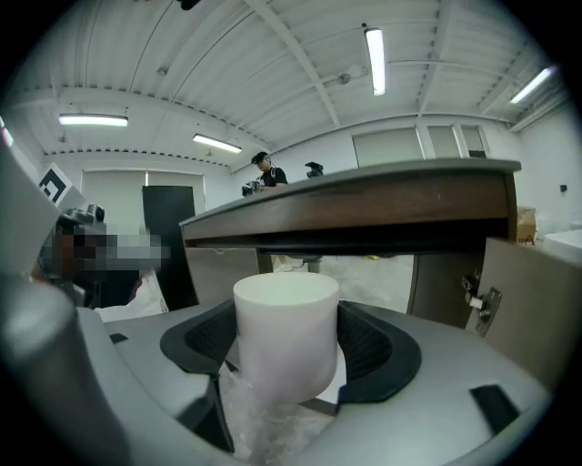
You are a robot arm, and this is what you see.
Query: Quick one: how much further out is pixel 249,155 than pixel 332,116? Roughly is fine.
Result: Around 1.7 m
Query: Depth-wise, pixel 379,273 or pixel 297,220: which comes first?
Result: Pixel 297,220
Query: What distance separates pixel 218,120 from pixel 379,273? Roughly is fine.
Result: Around 3.7 m
Query: distance from pixel 262,127 to pixel 332,116? Roughly is fine.
Result: Around 1.5 m
Query: Which one's further back, pixel 197,169 or pixel 218,120?
Result: Pixel 197,169
Query: In this picture, how far from the camera is pixel 262,127? Roughly is fine.
Result: Around 2.6 m
Query: dist pixel 249,155 to pixel 197,169? Roughly is fine.
Result: Around 1.7 m
